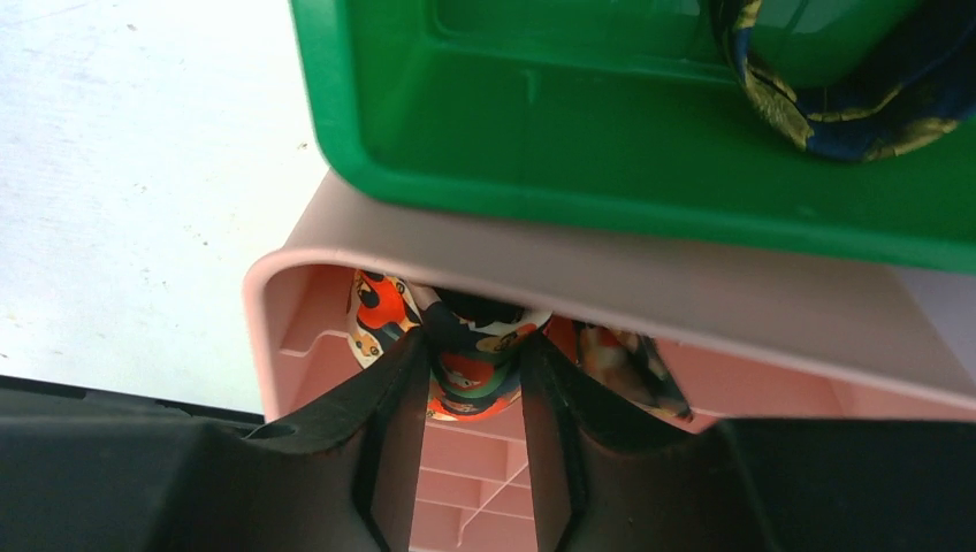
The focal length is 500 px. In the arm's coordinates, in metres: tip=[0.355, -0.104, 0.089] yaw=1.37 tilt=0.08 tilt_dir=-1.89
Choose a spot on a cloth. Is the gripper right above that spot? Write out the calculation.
Cloth: at (475, 328)
Spot straight below the gripper: (474, 336)
Gap right in the image ≈ 0.002 m
Gap up in the image ≈ 0.019 m
Image right, in the arm's axes = (cos(yaw), sin(yaw)) = (cos(1.37), sin(1.37)) = (0.199, 0.980)
Image up, in the arm's axes = (-sin(yaw), cos(yaw)) = (-0.980, 0.199)
Move = gap right · image right + gap up · image up = 0.002 · (0.199, 0.980) + 0.019 · (-0.980, 0.199) = (-0.018, 0.006) m
New position = tip + move = (0.355, -0.104) + (-0.018, 0.006) = (0.337, -0.098) m
Distance to move = √((-0.018)² + 0.006²) = 0.019 m
Lined up (within 0.02 m)? 0.019 < 0.02, so yes
